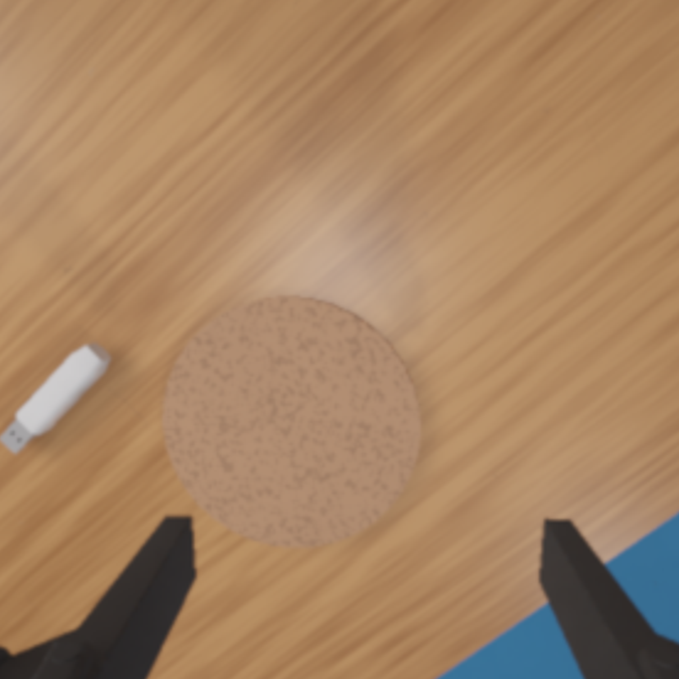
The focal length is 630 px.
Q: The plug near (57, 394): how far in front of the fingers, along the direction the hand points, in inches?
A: 2.8 inches
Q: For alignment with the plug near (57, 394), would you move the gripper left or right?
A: left
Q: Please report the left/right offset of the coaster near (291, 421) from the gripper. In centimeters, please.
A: 2.8 centimeters to the left
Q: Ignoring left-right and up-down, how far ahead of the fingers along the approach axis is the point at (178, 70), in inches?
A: 3.3 inches
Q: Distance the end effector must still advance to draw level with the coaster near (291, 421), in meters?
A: 0.073 meters
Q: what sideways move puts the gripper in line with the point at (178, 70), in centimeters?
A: 6.3 centimeters to the left
